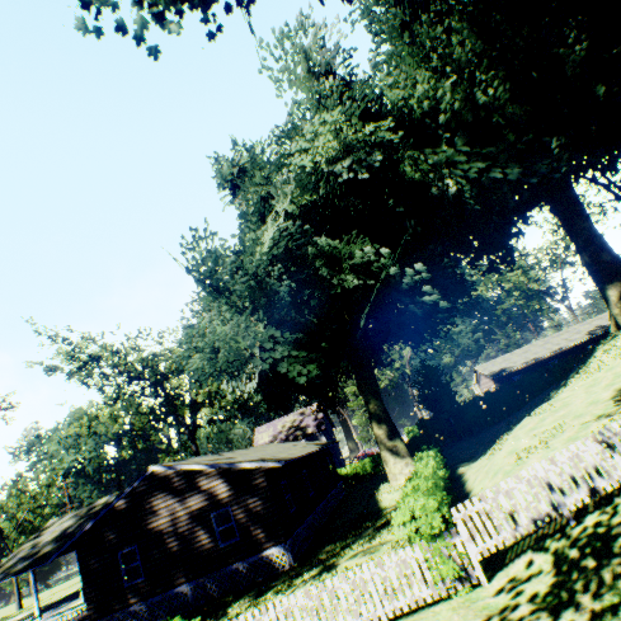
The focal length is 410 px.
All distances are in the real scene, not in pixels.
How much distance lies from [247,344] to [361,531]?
12819 millimetres

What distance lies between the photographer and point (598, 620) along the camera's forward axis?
21.0ft

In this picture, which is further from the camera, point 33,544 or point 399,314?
point 33,544

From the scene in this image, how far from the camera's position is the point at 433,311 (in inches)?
993

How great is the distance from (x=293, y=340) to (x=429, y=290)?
31.5 feet

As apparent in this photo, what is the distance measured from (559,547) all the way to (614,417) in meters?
6.96

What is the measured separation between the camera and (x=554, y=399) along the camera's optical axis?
67.1 ft

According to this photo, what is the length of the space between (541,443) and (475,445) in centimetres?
1805

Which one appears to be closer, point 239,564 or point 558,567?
point 558,567

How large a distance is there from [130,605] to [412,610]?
1633 centimetres

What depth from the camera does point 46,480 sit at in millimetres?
72093

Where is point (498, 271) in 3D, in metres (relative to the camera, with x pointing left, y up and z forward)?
(-14.56, 3.05, 30.46)

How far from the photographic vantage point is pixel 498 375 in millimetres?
49386

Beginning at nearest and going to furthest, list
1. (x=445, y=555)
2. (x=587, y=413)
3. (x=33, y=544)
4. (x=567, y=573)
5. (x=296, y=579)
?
(x=567, y=573) → (x=445, y=555) → (x=587, y=413) → (x=296, y=579) → (x=33, y=544)

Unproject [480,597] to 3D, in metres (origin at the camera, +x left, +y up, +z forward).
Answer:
(-3.82, -6.41, 8.75)

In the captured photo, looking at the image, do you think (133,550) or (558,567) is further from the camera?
(133,550)

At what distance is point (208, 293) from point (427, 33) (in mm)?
14862

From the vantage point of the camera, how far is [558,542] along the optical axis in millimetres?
8982

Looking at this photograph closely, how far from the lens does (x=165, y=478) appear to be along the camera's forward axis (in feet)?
68.7

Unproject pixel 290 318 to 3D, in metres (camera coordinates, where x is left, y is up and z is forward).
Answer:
(1.06, -0.42, 22.78)

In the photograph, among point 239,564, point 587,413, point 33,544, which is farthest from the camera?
point 33,544

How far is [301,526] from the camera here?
21.7 meters

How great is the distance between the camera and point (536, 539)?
9.66 m
